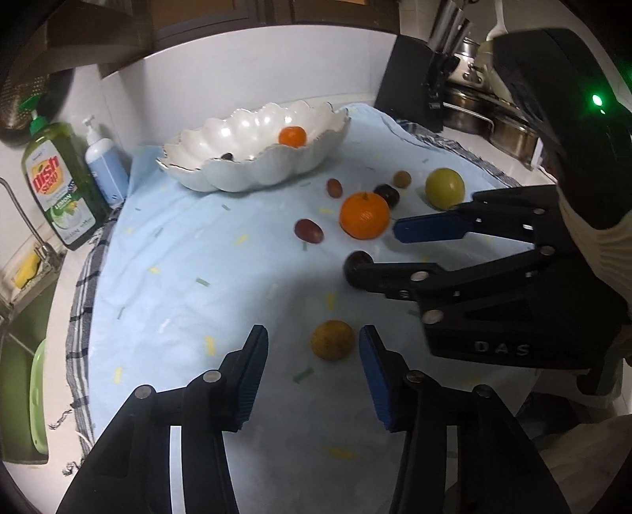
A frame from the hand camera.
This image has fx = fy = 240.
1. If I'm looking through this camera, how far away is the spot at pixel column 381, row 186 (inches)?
~9.7 in.
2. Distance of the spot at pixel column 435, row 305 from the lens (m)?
~0.091 m.
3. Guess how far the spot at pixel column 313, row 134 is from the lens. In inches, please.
~14.3 in.
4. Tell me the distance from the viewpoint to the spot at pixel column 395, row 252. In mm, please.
~208 mm.
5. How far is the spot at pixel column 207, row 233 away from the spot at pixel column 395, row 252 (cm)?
~19.3 cm.
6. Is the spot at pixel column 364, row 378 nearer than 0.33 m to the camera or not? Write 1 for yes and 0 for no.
1
